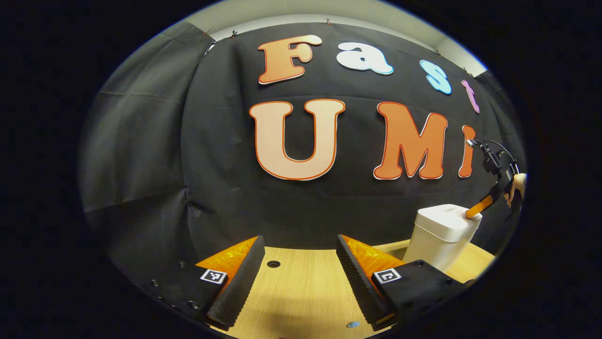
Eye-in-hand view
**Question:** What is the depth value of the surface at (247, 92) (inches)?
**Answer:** 20

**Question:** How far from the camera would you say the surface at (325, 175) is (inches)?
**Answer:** 20

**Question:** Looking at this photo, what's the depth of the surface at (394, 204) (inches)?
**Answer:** 20

